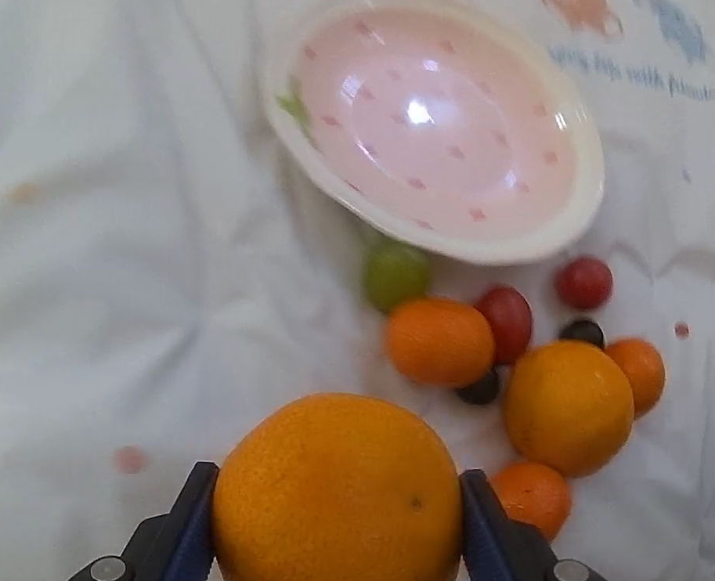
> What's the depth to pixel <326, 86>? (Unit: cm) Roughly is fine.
around 26 centimetres
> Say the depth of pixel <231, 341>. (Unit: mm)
around 194 millimetres
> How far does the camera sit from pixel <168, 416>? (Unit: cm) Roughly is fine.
around 17 centimetres
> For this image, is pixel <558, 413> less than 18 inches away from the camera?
yes
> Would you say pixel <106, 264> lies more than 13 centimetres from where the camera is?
yes
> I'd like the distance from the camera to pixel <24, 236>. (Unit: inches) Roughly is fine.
around 7 inches
